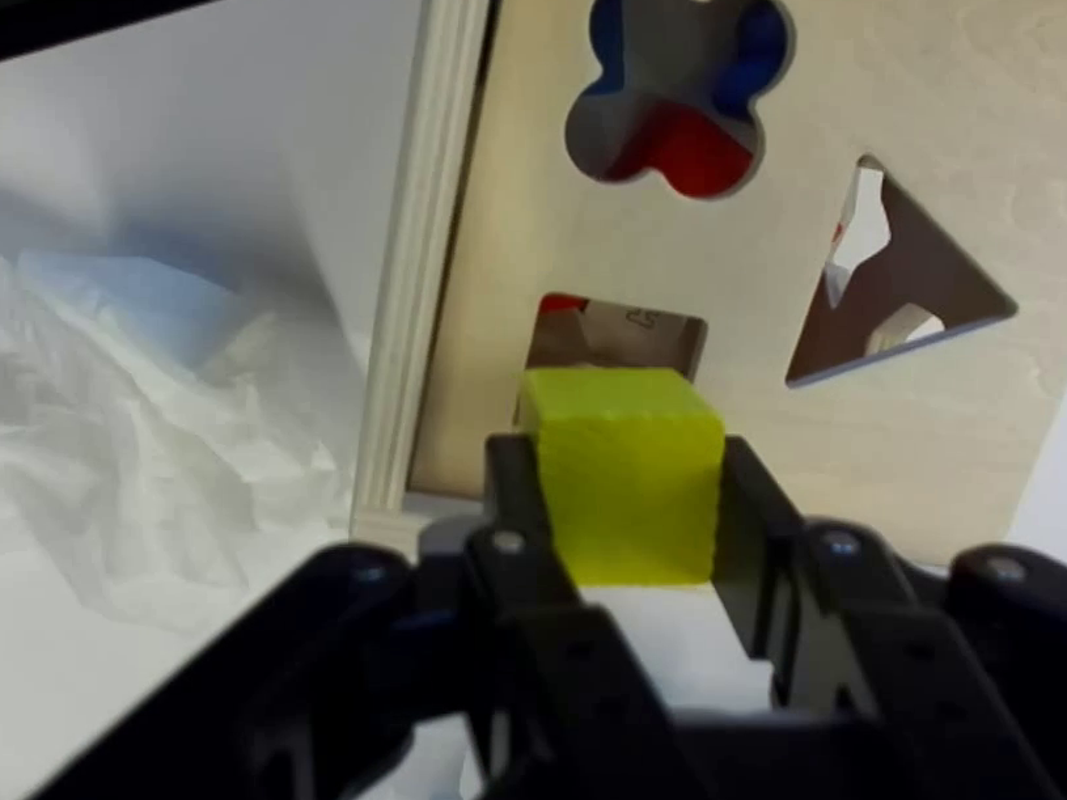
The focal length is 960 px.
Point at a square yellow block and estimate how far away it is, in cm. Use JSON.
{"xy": [621, 423], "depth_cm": 15.1}
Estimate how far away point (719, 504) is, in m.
0.155
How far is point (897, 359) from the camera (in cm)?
19.4
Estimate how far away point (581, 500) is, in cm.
15.4
